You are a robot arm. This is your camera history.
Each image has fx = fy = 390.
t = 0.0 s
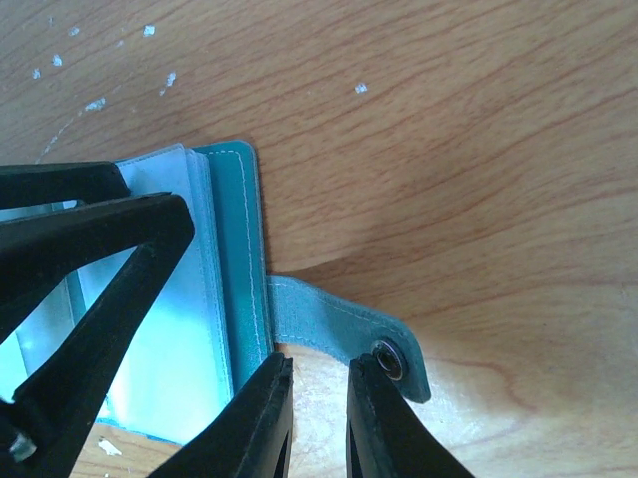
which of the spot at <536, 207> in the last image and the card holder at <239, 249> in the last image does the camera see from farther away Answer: The card holder at <239, 249> in the last image
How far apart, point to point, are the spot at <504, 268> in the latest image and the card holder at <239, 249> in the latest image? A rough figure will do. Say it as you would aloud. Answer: Seven centimetres
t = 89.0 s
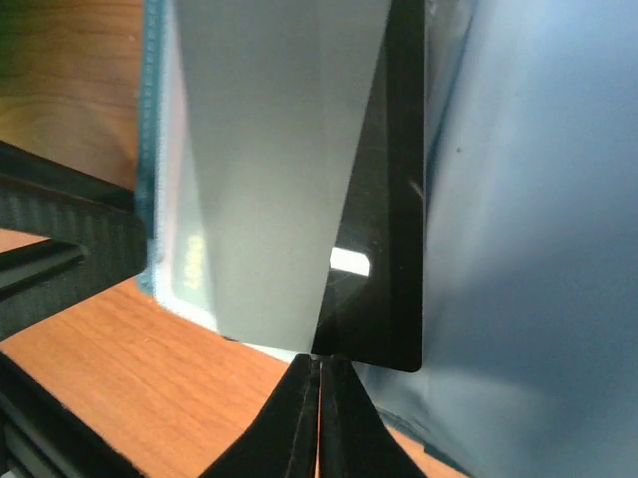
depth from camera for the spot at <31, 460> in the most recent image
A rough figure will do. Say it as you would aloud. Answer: Twenty-three centimetres
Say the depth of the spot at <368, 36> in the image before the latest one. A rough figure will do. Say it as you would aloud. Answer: Ten centimetres
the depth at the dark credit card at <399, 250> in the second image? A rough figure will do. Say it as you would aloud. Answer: Eight centimetres
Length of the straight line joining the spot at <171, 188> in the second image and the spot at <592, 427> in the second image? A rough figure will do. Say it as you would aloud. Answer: Ten centimetres
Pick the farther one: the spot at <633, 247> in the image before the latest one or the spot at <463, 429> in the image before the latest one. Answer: The spot at <463, 429> in the image before the latest one
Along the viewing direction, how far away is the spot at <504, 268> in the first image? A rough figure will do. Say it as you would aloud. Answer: Ten centimetres
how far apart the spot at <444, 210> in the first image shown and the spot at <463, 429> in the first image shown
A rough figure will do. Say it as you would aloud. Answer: Six centimetres
